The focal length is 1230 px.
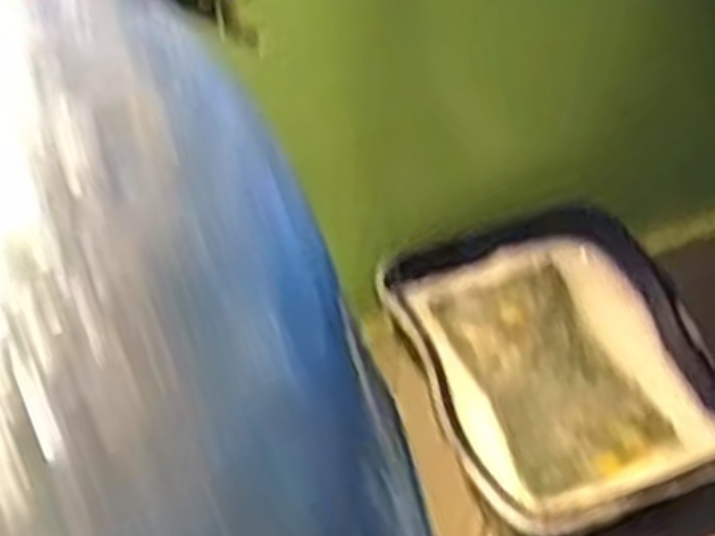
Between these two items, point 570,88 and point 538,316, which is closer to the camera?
point 538,316

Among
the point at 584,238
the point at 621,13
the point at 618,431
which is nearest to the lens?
the point at 618,431

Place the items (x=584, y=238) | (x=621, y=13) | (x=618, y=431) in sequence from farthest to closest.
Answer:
(x=621, y=13) > (x=584, y=238) > (x=618, y=431)

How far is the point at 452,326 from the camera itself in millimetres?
734

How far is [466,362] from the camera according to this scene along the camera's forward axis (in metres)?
0.719

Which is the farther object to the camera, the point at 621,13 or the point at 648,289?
the point at 621,13

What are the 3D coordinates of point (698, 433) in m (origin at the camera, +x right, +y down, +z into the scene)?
(0.192, 0.093, 0.693)

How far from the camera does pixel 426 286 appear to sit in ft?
2.477

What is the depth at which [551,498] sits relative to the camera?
26.03 inches

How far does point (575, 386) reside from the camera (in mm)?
710

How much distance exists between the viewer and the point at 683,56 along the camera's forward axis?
1050mm

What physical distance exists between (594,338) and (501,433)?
9.5 centimetres

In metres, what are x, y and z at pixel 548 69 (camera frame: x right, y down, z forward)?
(0.167, -0.174, 1.068)

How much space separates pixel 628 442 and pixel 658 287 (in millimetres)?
106

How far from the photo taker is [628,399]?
0.698 m

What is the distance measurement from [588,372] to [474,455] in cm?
9.7

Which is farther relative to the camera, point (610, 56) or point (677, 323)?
point (610, 56)

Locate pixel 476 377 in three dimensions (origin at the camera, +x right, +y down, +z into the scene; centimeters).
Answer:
(6.9, 6.3, 71.2)

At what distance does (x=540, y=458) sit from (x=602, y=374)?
0.071 m

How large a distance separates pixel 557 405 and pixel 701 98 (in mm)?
444

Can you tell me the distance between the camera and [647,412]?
2.254 ft

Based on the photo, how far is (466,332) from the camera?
735mm

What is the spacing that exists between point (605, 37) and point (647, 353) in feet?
1.289
